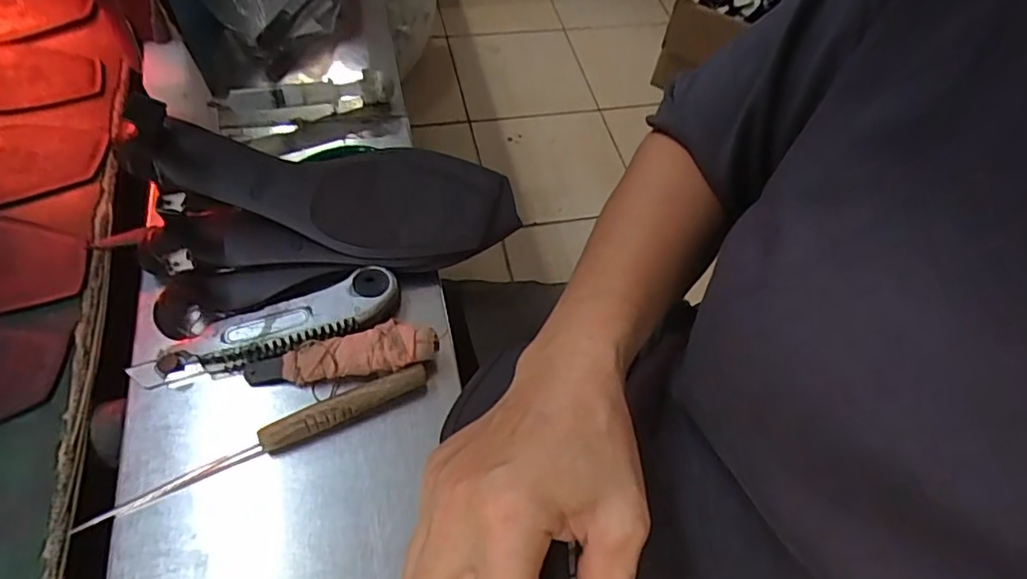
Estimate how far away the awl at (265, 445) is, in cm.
33.6
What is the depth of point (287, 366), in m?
0.351
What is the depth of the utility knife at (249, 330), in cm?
37.0
